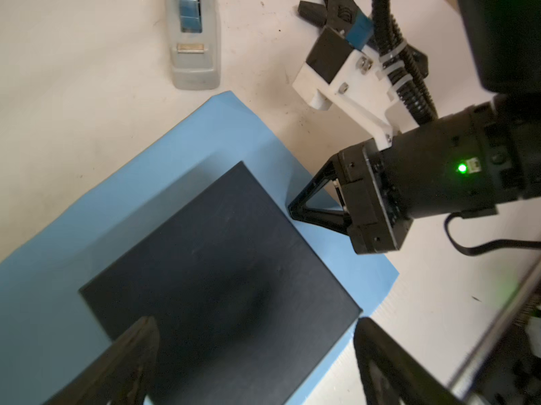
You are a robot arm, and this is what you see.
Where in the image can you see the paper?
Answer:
x=38, y=280
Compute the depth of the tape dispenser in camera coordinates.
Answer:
23.4 centimetres.
